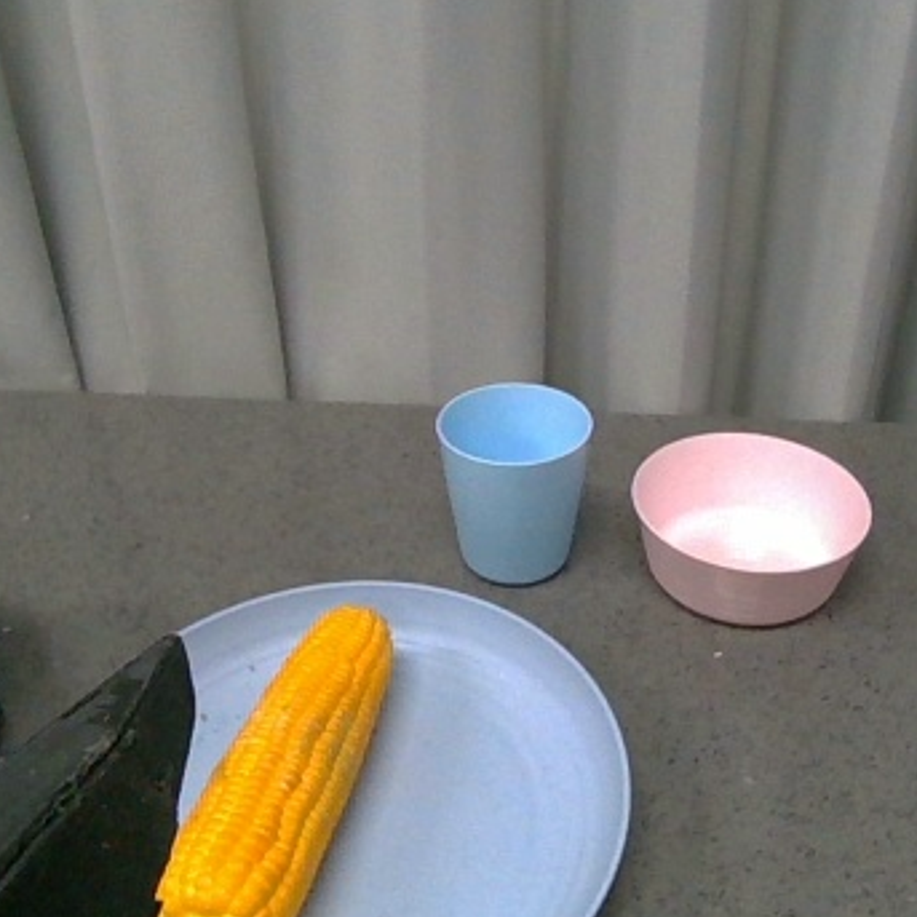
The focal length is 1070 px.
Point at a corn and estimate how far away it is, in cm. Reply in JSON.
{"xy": [249, 846], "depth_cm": 35.5}
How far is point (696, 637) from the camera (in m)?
0.515
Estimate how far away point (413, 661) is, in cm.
49.1
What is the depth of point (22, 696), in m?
0.483
